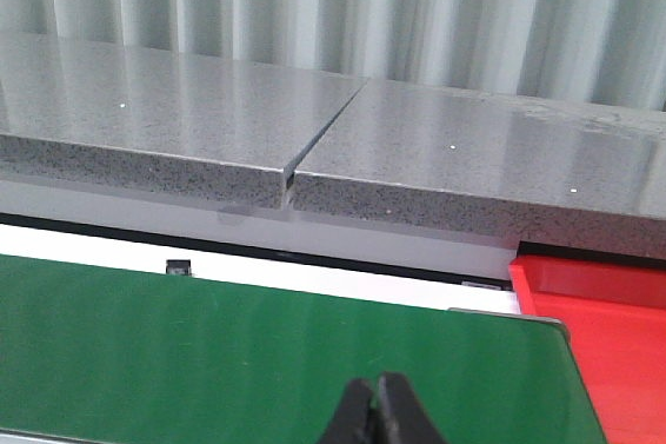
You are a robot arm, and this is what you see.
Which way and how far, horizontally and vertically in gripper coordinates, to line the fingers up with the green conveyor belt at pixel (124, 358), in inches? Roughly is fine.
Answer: left by 5, down by 3
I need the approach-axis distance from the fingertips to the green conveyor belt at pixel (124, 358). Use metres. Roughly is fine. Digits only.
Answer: 0.17
